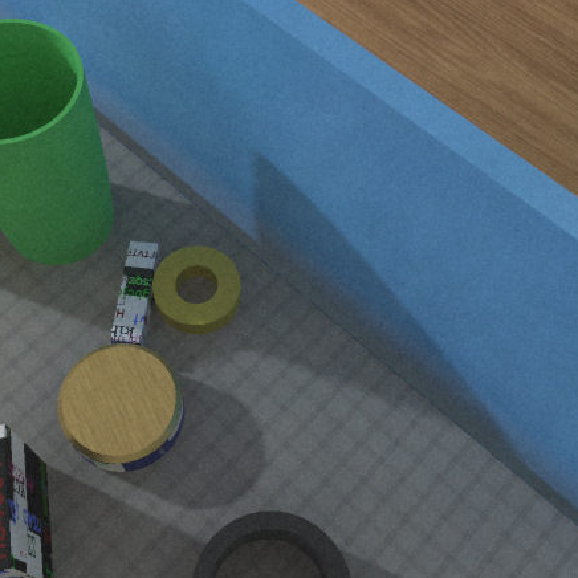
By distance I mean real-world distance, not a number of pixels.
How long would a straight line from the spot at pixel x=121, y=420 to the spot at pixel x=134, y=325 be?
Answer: About 7.6cm
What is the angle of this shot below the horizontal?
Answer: About 64°
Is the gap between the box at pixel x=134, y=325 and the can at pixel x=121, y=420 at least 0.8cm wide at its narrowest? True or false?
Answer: False
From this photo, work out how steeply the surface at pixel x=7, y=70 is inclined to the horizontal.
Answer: About 89°
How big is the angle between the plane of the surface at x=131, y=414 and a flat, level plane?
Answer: About 0°
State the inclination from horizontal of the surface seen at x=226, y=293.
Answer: About 0°
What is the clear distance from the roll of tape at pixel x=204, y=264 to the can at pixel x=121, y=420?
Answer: About 3.1cm
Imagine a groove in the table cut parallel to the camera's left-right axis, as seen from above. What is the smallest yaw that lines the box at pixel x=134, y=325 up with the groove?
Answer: About 85°
